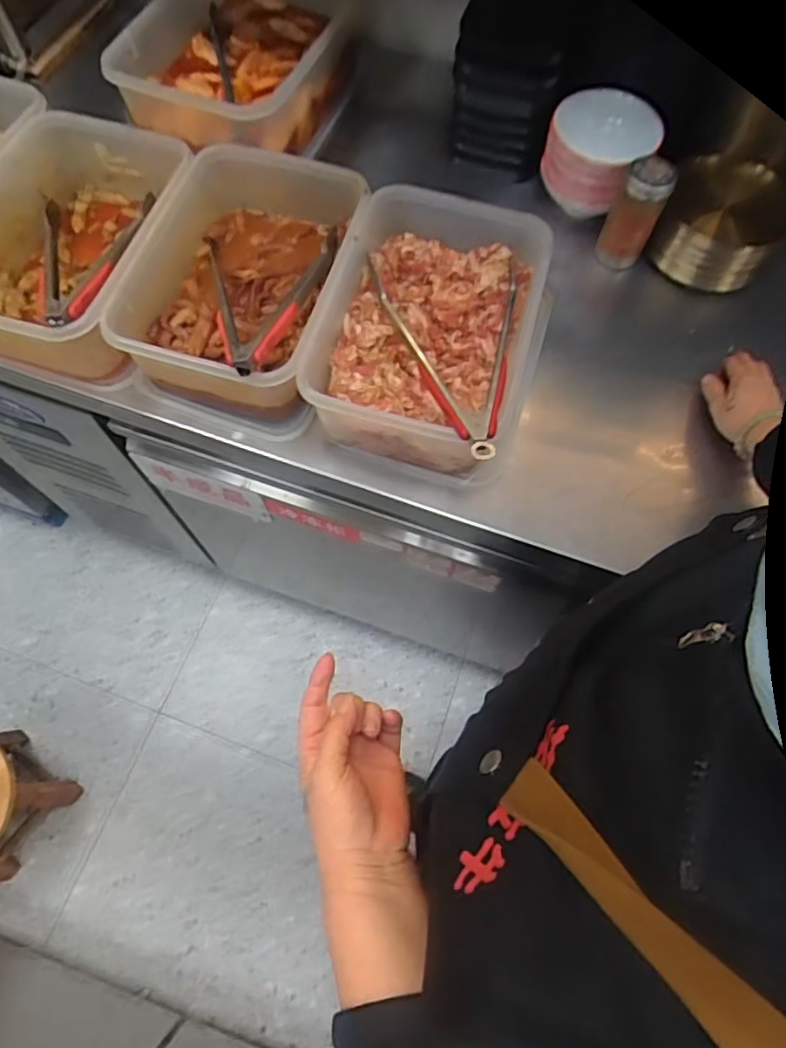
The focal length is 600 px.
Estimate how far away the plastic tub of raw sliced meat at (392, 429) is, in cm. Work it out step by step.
Endpoints: (465, 198), (388, 460)
Real size ≈ 29.6 cm
Size in the image = sqrt((465 - 388)^2 + (460 - 198)^2) = 273 px
Depth = focal length * real size / size in the image = 600 * 29.6 / 273 = 65.1 cm
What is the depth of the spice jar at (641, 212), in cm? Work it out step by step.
Endpoints: (662, 158), (608, 267)
Real size ≈ 14.6 cm
Size in the image = sqrt((662 - 608)^2 + (267 - 158)^2) = 122 px
Depth = focal length * real size / size in the image = 600 * 14.6 / 122 = 71.8 cm
